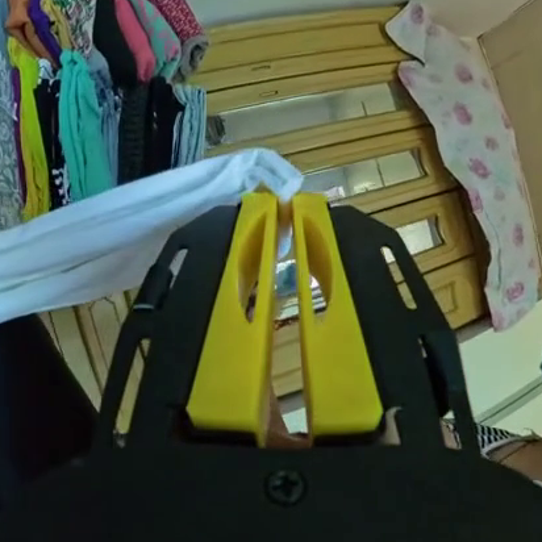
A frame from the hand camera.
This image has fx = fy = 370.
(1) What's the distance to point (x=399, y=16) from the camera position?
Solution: 177.6 cm.
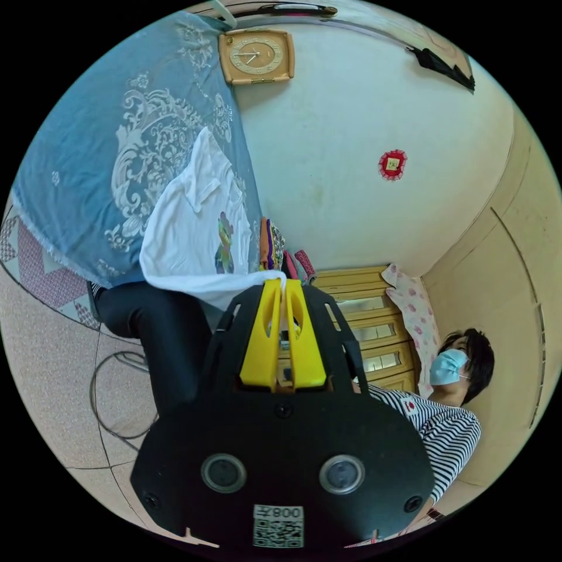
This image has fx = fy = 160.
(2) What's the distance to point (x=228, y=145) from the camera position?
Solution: 59.0 cm.
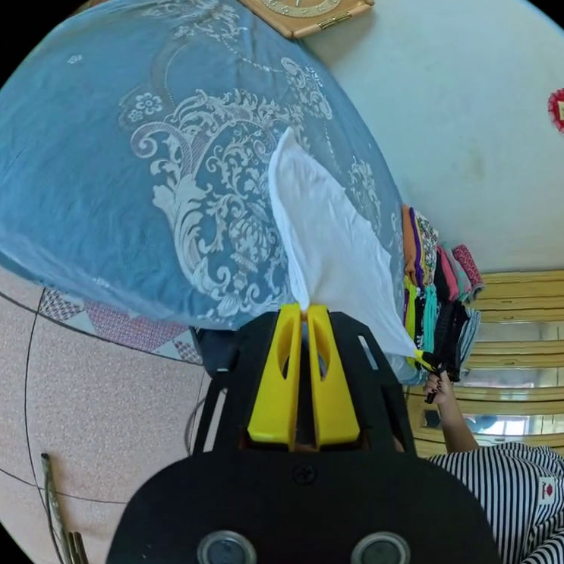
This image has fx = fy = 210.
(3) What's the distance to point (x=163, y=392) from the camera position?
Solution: 69.4 cm.
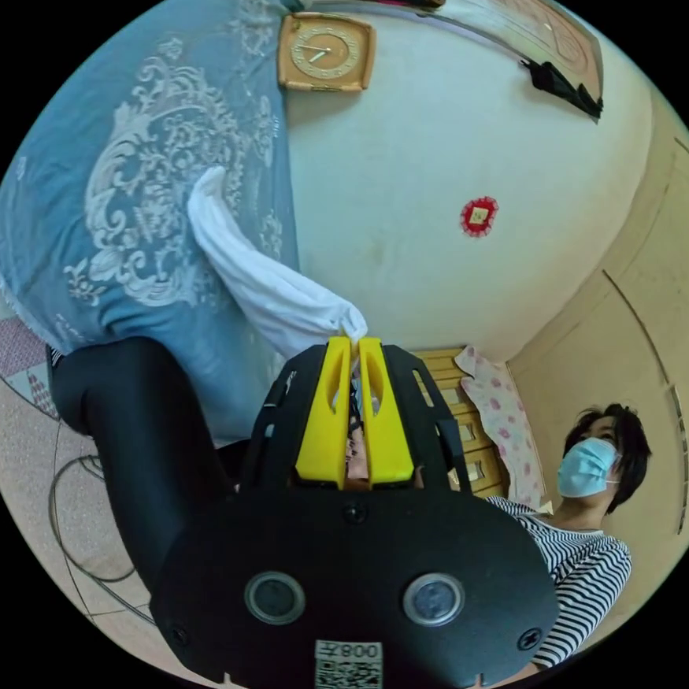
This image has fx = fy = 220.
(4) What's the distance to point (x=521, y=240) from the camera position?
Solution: 126.0 cm.
